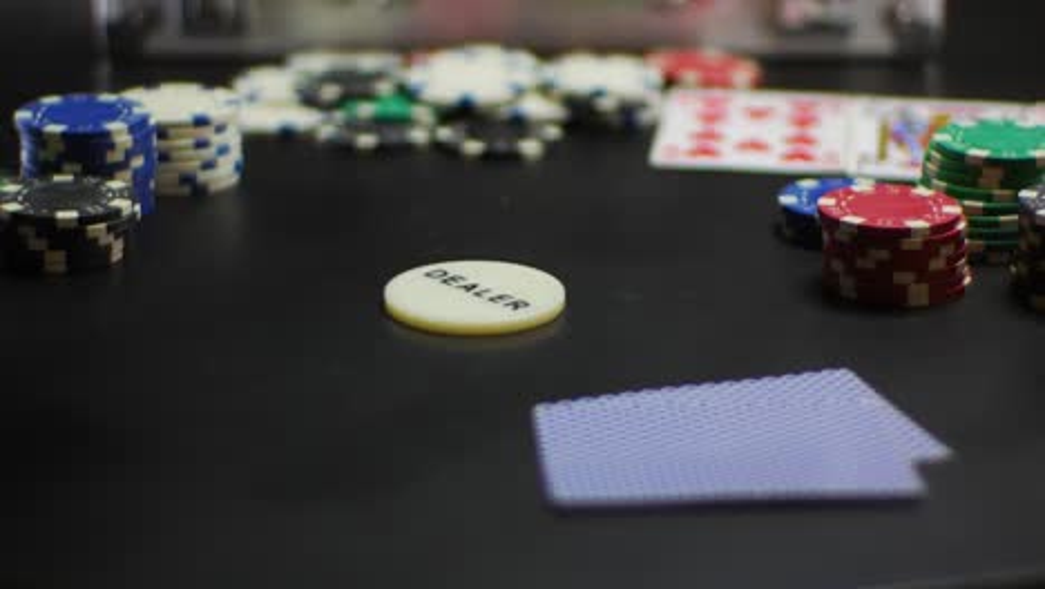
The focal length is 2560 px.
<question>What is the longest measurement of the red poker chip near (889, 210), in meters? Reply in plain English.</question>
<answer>0.039 meters.</answer>
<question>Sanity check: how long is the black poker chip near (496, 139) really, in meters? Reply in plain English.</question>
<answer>Looks like 0.040 meters.</answer>
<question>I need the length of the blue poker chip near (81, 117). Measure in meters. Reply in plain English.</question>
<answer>I'd guess 0.040 meters.</answer>
